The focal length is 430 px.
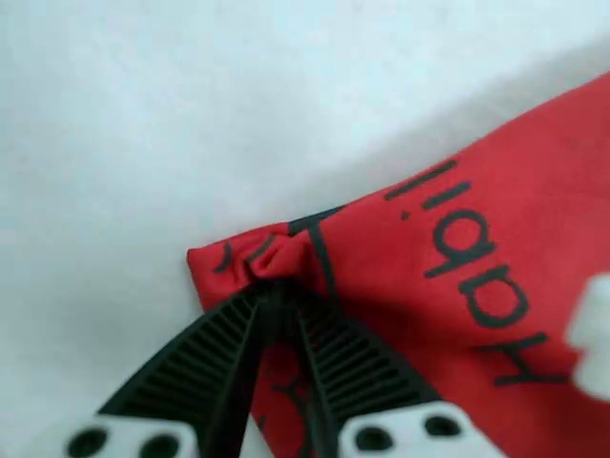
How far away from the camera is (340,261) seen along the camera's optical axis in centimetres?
10.9

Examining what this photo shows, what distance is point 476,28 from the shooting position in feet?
0.35

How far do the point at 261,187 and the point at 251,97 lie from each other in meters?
0.02

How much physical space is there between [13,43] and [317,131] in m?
0.08

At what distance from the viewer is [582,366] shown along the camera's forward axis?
0.341ft

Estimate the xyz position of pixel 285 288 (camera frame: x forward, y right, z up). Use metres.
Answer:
(0.119, -0.005, -0.017)

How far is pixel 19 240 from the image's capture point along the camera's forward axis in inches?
4.81

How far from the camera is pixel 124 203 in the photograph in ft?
0.39

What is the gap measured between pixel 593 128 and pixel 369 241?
5.8 cm

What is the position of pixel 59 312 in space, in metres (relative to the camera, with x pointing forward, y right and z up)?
(0.127, -0.072, -0.025)

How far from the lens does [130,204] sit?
0.12 metres

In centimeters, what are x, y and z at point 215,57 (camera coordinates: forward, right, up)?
(11.0, -2.3, 4.3)

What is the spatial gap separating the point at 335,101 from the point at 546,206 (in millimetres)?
58

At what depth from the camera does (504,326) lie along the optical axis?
103 millimetres

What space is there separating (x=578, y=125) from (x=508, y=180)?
0.066ft

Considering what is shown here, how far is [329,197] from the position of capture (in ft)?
0.39

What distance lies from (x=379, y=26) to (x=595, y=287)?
82 millimetres

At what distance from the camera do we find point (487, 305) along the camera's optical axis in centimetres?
10.3
